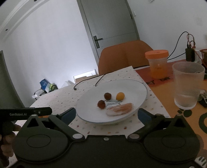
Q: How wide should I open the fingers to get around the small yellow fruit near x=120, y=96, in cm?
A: Roughly 2.6 centimeters.
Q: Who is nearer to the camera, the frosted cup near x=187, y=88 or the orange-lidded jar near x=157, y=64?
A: That would be the frosted cup.
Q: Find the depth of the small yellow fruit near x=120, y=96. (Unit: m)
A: 0.283 meters.
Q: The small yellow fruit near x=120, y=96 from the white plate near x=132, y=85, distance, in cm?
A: Estimated: 5.6 centimeters.
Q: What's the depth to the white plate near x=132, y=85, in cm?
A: Around 30.4 centimeters.
